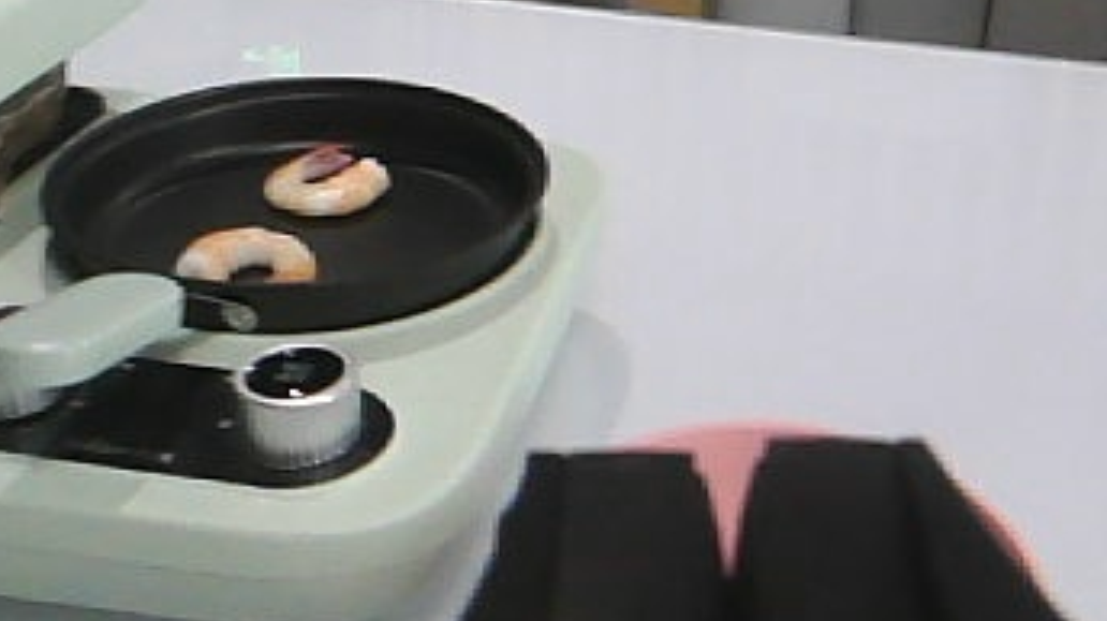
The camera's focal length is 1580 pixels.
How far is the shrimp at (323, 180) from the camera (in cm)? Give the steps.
Real size ~ 4.3 cm
Endpoints: (268, 180), (390, 180)
Apparent size = 390 - 268 = 122 px
Distance = focal length * real size / apparent size = 1580 * 4.3 / 122 = 55.7 cm
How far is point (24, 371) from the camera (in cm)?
38.5
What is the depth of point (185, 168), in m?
0.57
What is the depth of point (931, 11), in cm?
137.4
